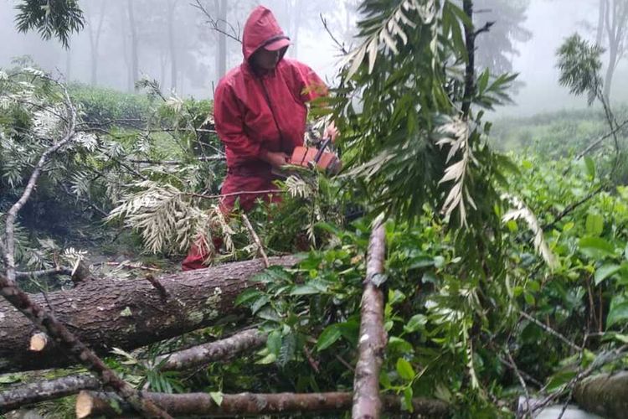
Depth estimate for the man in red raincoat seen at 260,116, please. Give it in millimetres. Its depth is about 4046mm.
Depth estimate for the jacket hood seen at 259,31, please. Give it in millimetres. Its depth is about 3931mm.
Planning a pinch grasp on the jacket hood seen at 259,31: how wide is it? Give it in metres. About 0.255m, judging by the image.
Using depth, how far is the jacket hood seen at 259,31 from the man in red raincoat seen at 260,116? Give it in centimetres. Close to 47.9cm.
